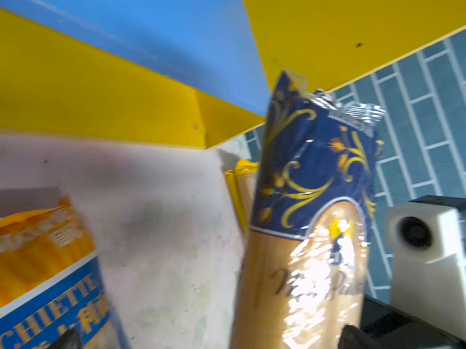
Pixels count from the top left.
Question: Suppose a sheet of paper hides the photo's left half. Would most of the blue-yellow bag at 16,331 be hidden? Return JSON.
Answer: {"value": "yes"}

Question: To measure how far the pack is from the gripper, holding the tape's zero end at the gripper, which way would the tape run as seen from the camera, left or right? Return JSON.
Answer: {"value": "right"}

Question: If a plan requires the pack to be left of the gripper in the camera view, is that requirement met? Return JSON.
Answer: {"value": "no"}

